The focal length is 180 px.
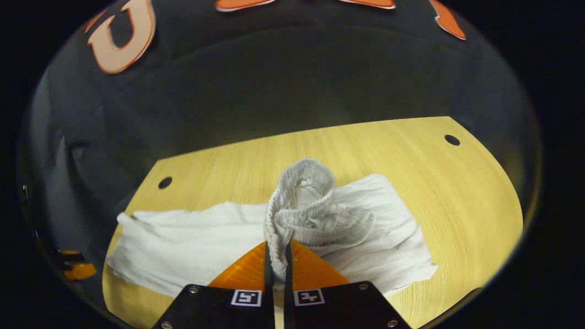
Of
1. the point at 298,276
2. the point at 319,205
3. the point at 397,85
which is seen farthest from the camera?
the point at 397,85

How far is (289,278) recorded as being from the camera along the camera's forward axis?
0.08 m

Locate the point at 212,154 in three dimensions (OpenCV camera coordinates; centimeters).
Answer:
(-20.9, -3.2, 42.4)

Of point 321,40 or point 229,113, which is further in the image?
point 229,113

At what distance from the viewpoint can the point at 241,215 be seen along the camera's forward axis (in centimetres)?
22.7

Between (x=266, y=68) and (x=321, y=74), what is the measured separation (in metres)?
0.13

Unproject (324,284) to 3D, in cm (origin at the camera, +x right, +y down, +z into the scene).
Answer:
(1.8, 7.0, 7.0)

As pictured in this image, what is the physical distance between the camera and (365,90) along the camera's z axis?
1.300 feet

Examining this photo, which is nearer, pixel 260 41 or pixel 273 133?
pixel 260 41

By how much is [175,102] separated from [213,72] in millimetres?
152

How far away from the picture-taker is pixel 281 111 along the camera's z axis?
43.2cm

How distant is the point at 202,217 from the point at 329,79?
42.6 centimetres

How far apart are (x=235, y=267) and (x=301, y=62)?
1.399 ft

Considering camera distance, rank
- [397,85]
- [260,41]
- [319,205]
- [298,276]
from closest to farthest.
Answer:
[298,276] → [319,205] → [260,41] → [397,85]

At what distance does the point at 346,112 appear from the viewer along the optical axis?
44.1cm

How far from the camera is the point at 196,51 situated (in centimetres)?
28.2

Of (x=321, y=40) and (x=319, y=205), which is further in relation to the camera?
(x=321, y=40)

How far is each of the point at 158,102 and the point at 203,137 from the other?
0.620ft

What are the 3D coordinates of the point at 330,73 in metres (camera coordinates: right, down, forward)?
(0.096, -0.247, 0.365)

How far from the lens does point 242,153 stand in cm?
40.3

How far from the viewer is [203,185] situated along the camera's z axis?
32.9 cm

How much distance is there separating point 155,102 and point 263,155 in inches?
14.53

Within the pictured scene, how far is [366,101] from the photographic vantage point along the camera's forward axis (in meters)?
0.42
